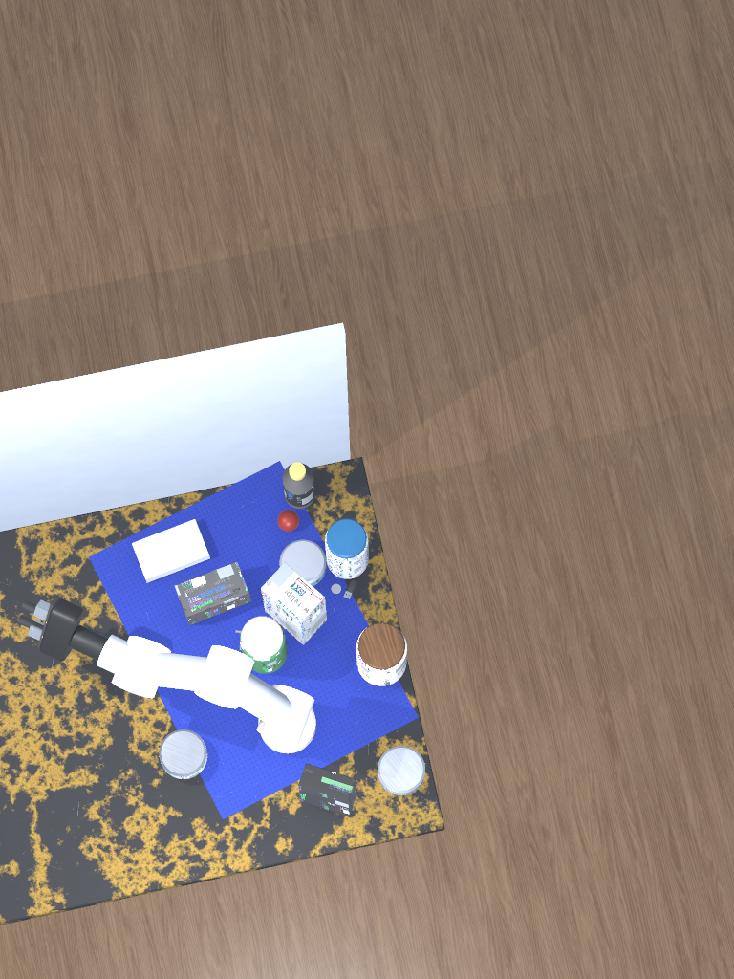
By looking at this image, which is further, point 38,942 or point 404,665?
point 38,942

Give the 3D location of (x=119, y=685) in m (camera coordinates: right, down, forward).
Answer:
(-0.426, 0.339, 4.327)

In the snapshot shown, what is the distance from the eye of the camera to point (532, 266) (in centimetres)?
553.0

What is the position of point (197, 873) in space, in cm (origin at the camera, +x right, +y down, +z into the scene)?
(-30.0, 67.9, 444.0)

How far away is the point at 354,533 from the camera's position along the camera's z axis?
175.25 inches

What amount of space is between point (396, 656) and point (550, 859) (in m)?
0.956

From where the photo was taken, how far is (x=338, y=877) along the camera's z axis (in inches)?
203.14

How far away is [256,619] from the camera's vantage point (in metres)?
4.428

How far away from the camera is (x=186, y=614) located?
4.498 m

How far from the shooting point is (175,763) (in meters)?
4.459

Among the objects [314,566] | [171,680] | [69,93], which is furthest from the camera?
[69,93]

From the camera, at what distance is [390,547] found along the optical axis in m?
5.354

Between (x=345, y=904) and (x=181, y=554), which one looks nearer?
(x=181, y=554)

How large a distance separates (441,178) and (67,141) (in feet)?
2.761

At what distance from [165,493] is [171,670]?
1046 millimetres

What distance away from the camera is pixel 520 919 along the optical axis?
16.844ft

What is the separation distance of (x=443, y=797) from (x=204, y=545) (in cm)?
94.4
